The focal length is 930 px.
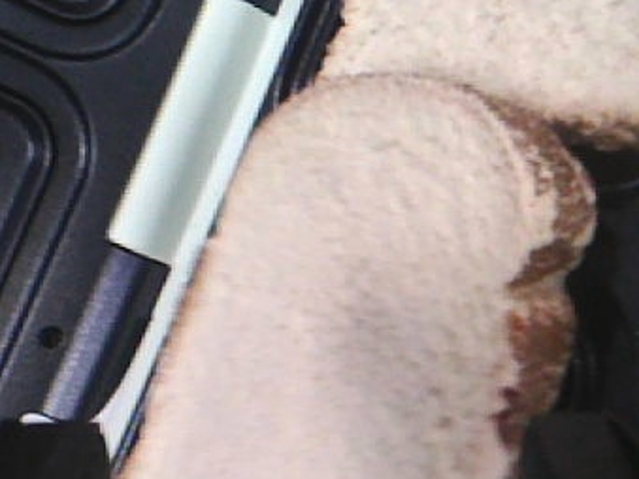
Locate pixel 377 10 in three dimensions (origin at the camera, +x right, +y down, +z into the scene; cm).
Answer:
(1.3, -5.3, 21.4)

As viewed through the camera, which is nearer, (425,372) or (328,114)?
(425,372)

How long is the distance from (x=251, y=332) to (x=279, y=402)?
0.74 inches

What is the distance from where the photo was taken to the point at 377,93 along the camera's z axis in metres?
0.193

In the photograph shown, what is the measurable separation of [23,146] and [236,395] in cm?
9.7

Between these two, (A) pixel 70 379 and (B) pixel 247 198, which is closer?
(B) pixel 247 198

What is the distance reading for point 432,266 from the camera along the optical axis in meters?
0.172

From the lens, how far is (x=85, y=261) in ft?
0.851

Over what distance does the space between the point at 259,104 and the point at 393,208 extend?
0.088m

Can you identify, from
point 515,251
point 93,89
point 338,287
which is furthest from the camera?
point 93,89

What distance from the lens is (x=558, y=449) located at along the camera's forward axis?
10.4 centimetres

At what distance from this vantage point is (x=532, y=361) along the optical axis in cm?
15.8

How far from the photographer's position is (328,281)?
19.0cm

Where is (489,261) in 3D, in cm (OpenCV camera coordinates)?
(3.0, 0.4, 16.4)

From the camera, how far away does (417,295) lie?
173 mm

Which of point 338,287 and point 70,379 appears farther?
point 70,379

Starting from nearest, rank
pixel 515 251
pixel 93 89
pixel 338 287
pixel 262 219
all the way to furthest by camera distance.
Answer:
pixel 515 251, pixel 338 287, pixel 262 219, pixel 93 89

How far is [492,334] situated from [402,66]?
7.0cm

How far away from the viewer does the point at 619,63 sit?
0.550ft

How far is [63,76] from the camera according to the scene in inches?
9.75

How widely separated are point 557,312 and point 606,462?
62 mm

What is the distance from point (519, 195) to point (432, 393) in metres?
0.038

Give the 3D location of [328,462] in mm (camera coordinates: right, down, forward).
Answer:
(2, 43, 178)
